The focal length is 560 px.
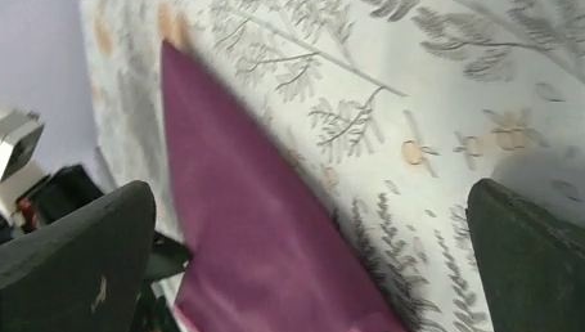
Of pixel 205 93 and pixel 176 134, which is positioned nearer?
pixel 205 93

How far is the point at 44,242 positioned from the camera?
10.1 centimetres

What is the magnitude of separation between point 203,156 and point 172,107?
54mm

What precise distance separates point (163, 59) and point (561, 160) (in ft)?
0.96

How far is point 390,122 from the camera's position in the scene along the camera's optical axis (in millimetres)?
184

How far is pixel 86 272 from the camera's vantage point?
10.9 centimetres

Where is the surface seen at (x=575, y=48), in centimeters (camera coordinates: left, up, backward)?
(-6.2, 2.6, -11.7)

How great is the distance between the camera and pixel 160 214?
0.55 m

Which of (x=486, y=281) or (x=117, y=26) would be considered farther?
(x=117, y=26)

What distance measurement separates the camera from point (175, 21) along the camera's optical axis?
36.4cm

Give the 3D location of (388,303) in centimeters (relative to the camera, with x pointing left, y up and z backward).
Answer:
(-3.7, -5.2, -21.5)

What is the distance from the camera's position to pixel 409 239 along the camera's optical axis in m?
0.19

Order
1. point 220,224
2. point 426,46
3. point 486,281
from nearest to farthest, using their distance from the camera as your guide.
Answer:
point 486,281, point 426,46, point 220,224

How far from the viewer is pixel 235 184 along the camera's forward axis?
0.965 feet

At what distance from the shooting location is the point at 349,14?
18.9 centimetres

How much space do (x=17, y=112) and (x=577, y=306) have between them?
0.43 m

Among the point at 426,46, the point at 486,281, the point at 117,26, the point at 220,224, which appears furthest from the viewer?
the point at 117,26

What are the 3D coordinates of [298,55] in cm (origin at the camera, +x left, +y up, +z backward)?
(-0.3, 4.6, -22.8)

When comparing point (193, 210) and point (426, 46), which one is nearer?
point (426, 46)

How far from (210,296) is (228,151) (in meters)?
0.15

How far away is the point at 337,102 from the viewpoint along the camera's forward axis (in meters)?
0.21

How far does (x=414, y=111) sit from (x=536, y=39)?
0.05 metres

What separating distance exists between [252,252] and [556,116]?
0.20 m
